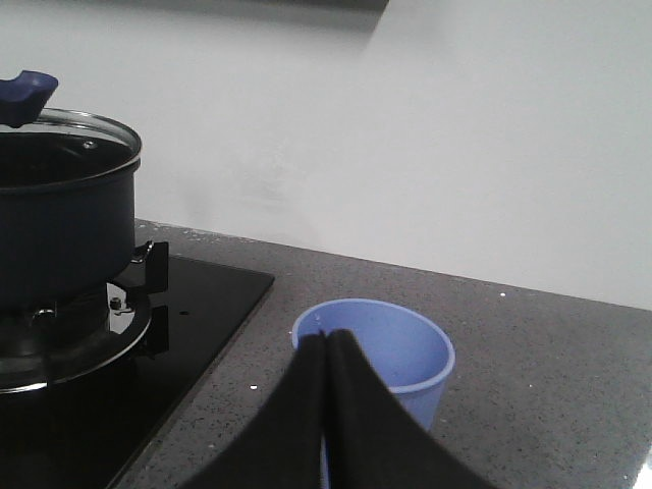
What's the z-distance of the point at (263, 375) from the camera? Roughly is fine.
38 centimetres
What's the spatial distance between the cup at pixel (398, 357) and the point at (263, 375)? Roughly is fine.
14 centimetres
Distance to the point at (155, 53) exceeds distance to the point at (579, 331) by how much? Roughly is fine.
9 centimetres
